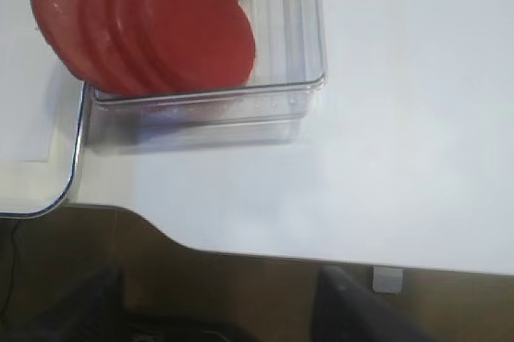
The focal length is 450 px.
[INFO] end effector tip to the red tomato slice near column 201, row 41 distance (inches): 7.4
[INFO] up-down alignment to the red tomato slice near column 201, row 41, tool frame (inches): up: 2.4
